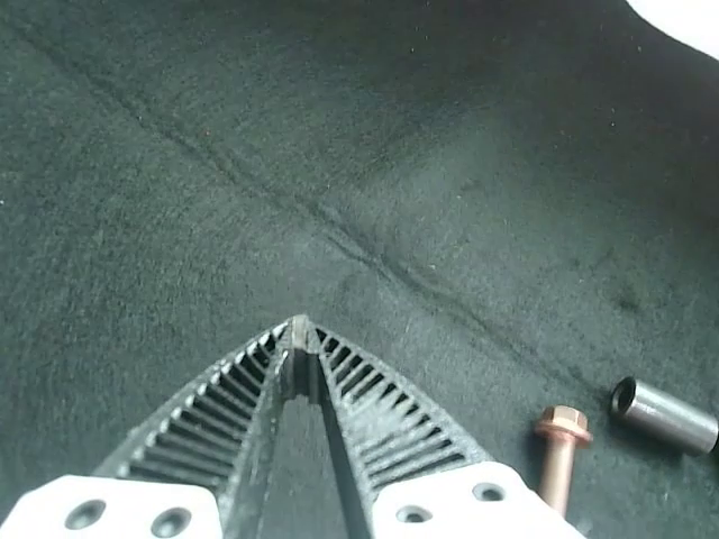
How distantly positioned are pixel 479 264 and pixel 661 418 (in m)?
0.09

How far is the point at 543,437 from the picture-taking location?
0.20 metres

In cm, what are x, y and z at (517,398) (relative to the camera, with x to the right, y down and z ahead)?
(6.7, 5.5, 20.3)

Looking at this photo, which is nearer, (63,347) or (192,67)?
(63,347)

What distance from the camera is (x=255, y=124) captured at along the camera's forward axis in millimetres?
252

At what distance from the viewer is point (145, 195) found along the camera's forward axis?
0.22m

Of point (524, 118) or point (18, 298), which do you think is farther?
point (524, 118)

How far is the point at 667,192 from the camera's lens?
284mm

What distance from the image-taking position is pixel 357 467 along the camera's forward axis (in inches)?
3.37

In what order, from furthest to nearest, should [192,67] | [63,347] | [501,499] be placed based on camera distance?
[192,67]
[63,347]
[501,499]

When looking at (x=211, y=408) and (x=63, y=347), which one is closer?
(x=211, y=408)

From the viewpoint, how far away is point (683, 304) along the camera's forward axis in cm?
24.5

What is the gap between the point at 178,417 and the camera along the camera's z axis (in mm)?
93

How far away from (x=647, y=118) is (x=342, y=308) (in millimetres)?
239

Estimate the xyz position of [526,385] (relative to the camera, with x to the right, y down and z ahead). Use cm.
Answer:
(7.1, 5.1, 20.7)

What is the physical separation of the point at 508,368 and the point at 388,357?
1.99 inches

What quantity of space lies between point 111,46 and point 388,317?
7.68 inches

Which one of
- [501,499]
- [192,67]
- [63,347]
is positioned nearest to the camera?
[501,499]

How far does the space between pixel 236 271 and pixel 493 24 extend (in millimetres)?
241

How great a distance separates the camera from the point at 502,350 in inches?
8.39

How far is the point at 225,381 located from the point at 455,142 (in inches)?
8.10

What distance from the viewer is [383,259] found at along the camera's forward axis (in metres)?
0.23

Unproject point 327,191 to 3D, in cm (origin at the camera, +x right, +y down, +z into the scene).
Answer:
(-1.0, -3.2, 23.9)
